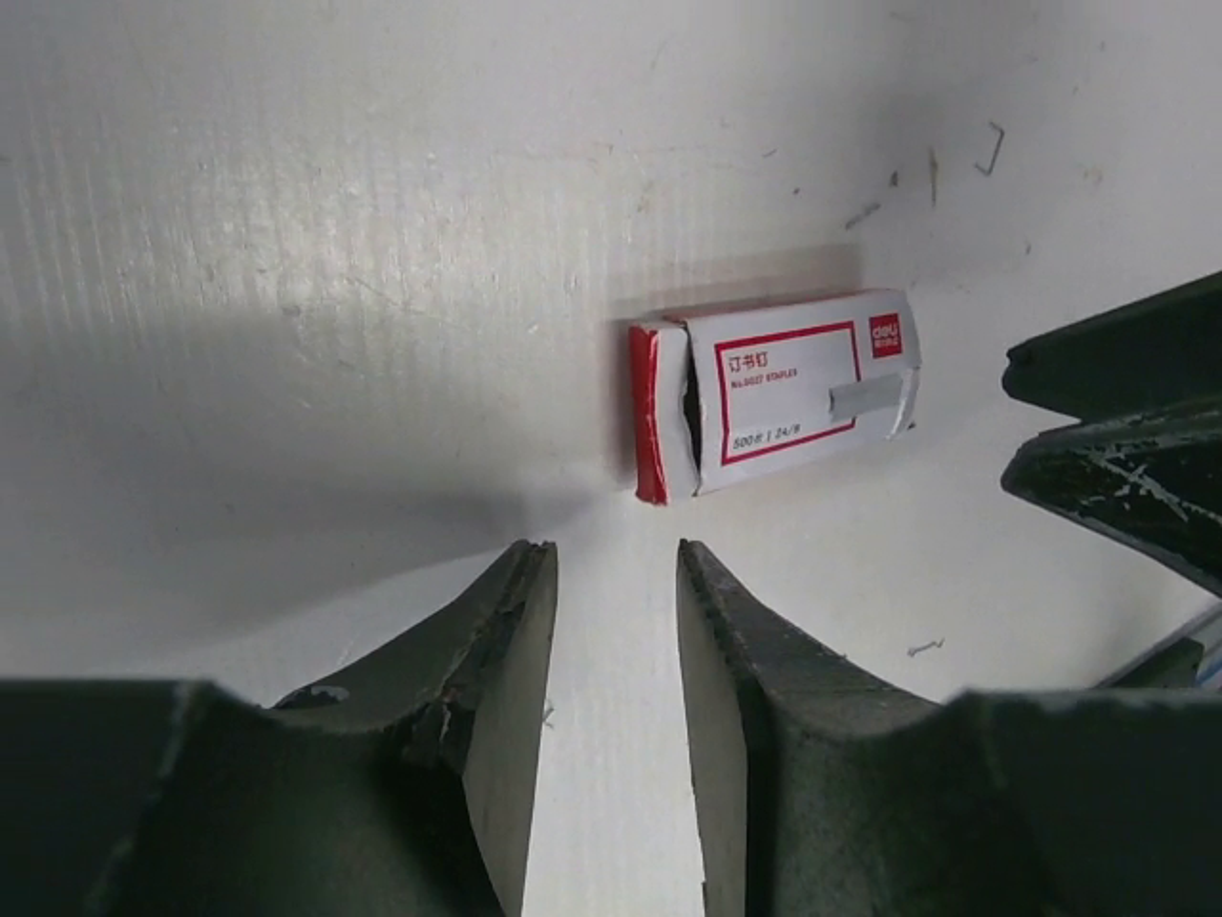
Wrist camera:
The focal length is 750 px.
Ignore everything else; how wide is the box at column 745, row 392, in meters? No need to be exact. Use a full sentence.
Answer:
The real width of the box at column 745, row 392 is roughly 0.04 meters.
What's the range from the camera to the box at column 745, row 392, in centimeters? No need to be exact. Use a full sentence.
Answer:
The box at column 745, row 392 is at a depth of 16 centimeters.
